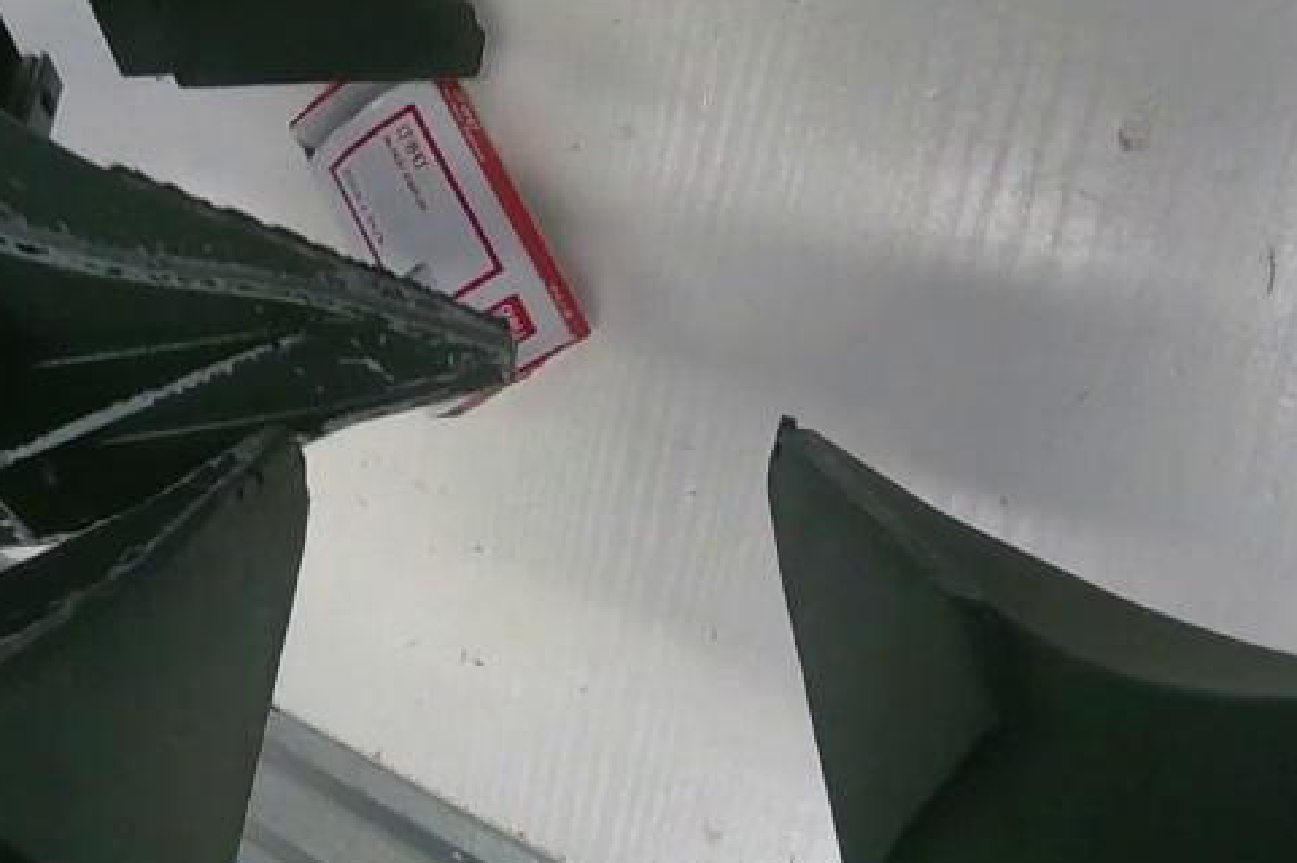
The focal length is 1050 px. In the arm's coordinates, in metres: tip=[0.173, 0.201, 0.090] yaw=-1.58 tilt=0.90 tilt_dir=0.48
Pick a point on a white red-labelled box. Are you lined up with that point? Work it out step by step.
White red-labelled box: at (411, 171)
Going straight down, the gripper lands at: (729, 377)
Gap right in the image ≈ -0.068 m
Gap up in the image ≈ 0.041 m
Image right, in the arm's axes = (cos(yaw), sin(yaw)) = (cos(-1.58), sin(-1.58)) = (-0.009, -1.000)
Image up, in the arm's axes = (-sin(yaw), cos(yaw)) = (1.000, -0.009)
Move = gap right × image right + gap up × image up = -0.068 × (-0.009, -1.000) + 0.041 × (1.000, -0.009) = (0.042, 0.068) m
Target = tip + move = (0.173, 0.201) + (0.042, 0.068) = (0.215, 0.269) m
Length of the move = √(0.042² + 0.068²) = 0.080 m
Lined up (within 0.02 m)? 0.080 ≥ 0.02, so no
